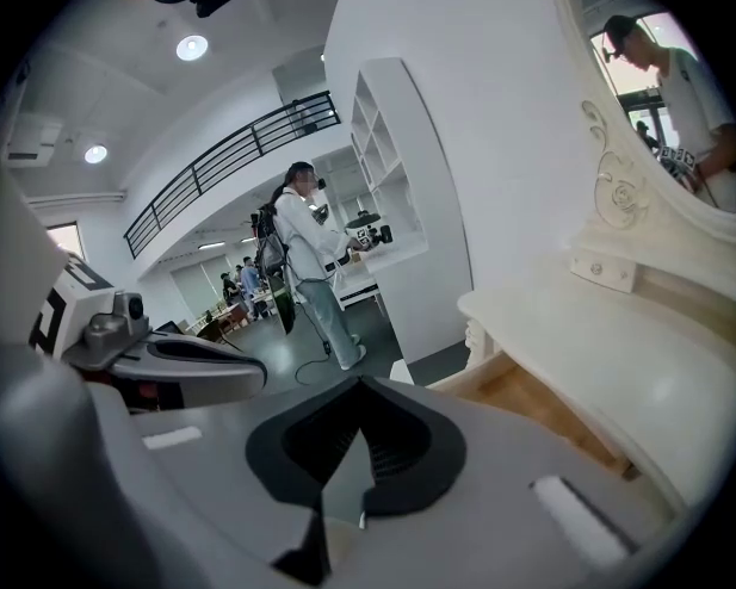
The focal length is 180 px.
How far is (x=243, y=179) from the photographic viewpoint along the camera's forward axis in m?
2.45

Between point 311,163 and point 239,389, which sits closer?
point 239,389

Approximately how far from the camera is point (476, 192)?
0.69 metres

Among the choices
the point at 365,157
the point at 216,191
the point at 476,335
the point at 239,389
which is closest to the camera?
the point at 239,389

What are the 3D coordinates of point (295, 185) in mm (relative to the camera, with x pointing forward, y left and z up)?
(1075, 503, 754)

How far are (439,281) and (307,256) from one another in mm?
831

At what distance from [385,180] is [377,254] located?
57.6cm

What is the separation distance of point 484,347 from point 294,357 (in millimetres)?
1878

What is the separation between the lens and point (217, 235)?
3529 millimetres

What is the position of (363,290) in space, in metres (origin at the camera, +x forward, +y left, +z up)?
(1.019, 0.027, 0.024)

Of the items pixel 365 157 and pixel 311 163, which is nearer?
pixel 365 157

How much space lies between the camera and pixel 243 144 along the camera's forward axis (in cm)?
224.0

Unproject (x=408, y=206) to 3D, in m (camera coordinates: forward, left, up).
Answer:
(1.475, -0.361, 0.775)

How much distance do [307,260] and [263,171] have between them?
8.980 ft

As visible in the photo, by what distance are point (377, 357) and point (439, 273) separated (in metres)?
0.83

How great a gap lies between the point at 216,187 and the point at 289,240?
10.190 feet

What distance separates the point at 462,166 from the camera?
691 mm

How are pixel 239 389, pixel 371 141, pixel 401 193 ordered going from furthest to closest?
pixel 401 193, pixel 371 141, pixel 239 389

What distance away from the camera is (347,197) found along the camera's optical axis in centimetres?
396.7

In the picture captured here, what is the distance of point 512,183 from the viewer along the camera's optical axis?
48.2cm

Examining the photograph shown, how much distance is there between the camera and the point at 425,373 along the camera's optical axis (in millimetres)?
1113

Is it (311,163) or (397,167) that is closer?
(397,167)

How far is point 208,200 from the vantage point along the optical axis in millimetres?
2448
